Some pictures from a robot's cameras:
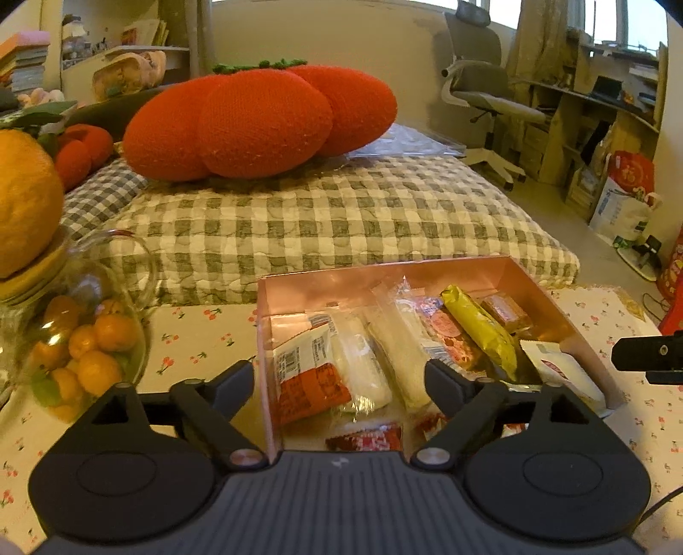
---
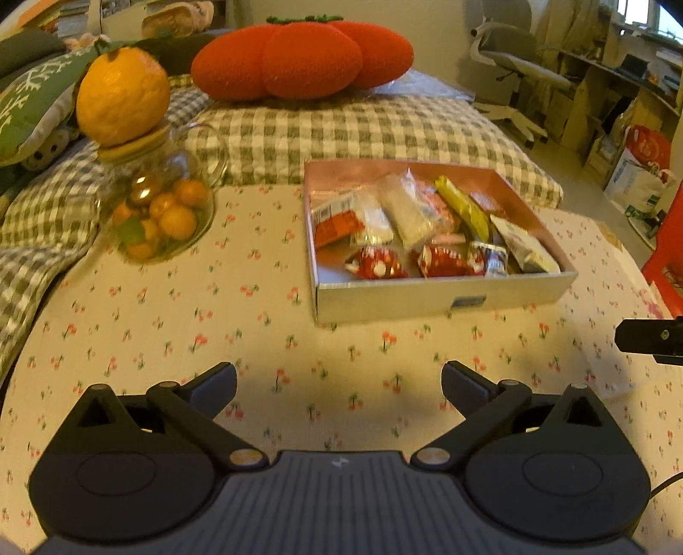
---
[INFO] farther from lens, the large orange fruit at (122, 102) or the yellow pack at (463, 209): The yellow pack
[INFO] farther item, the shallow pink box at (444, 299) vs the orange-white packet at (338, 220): The orange-white packet
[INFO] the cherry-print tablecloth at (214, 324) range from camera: 252 mm
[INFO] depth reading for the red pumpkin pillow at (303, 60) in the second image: 320 mm
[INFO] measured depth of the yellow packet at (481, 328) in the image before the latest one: 214 mm
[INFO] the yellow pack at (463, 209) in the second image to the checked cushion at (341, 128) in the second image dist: 197 mm
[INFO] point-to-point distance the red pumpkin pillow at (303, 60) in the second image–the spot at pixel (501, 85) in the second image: 1998 mm
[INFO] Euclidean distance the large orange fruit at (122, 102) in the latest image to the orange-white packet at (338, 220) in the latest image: 233 mm
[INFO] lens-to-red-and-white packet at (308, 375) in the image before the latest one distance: 207 mm
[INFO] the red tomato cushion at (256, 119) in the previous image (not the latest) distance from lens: 252 mm
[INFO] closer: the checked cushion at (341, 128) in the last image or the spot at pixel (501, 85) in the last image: The checked cushion at (341, 128) in the last image
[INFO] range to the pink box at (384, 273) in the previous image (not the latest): 280 mm
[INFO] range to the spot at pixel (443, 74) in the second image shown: 1739 mm
